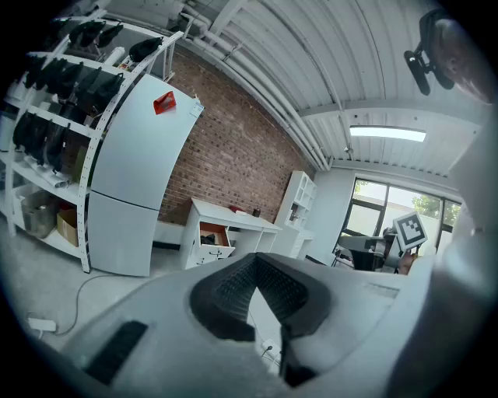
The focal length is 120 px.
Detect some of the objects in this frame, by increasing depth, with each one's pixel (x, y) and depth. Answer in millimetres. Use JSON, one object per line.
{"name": "white desk", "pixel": [245, 234], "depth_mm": 1736}
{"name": "white bookshelf", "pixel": [299, 196], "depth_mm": 2416}

